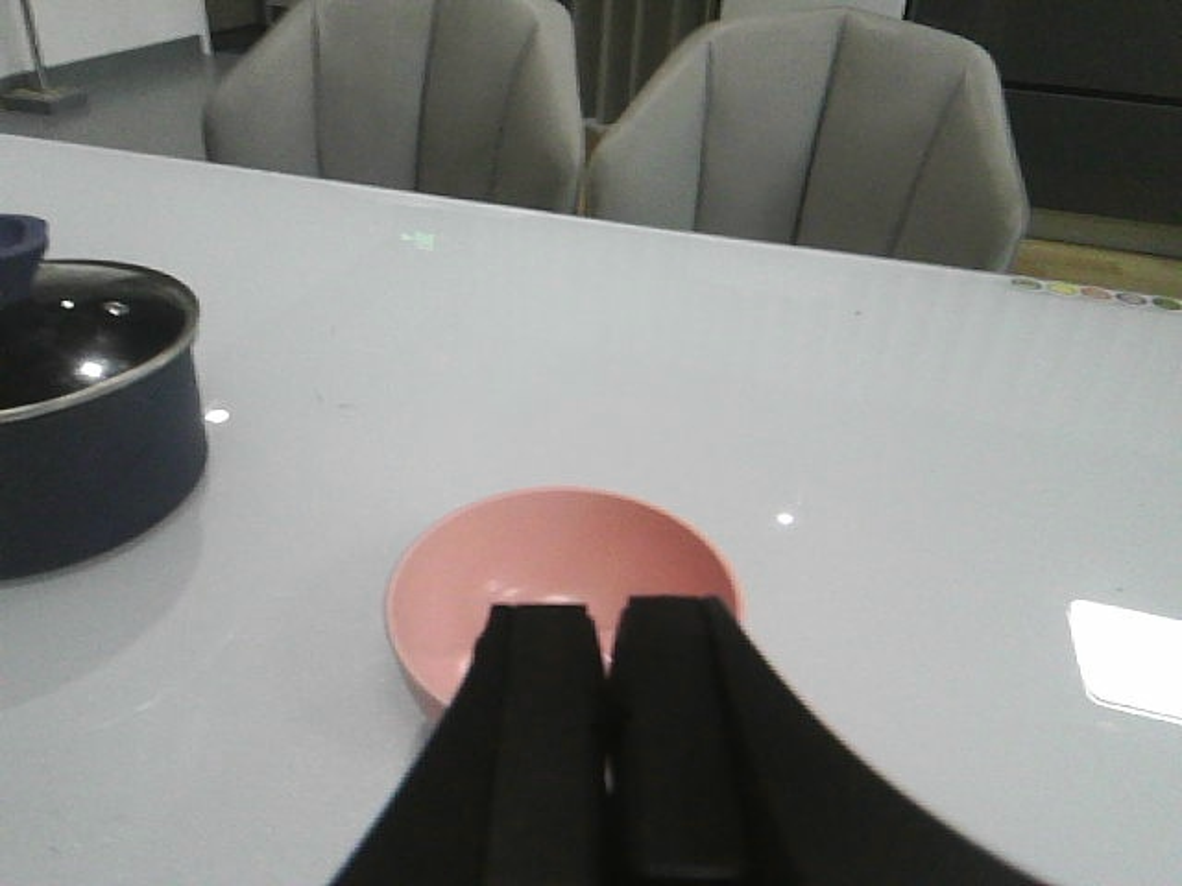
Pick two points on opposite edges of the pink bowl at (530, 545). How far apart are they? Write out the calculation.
Actual size ≈ 13.2 cm
Edge pixels: (390, 631), (691, 529)
Size in pixels = √((691 − 390)² + (631 − 529)²) = 318 px
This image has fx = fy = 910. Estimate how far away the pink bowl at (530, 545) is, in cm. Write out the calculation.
Depth = focal length × actual size ÷ size in pixels = 910 × 13.2 ÷ 318 = 37.8 cm
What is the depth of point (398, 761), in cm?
34.6
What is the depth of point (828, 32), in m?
1.068
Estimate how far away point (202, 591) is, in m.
0.417
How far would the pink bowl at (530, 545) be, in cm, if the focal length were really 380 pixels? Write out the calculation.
Depth = focal length × actual size ÷ size in pixels = 380 × 13.2 ÷ 318 = 15.8 cm
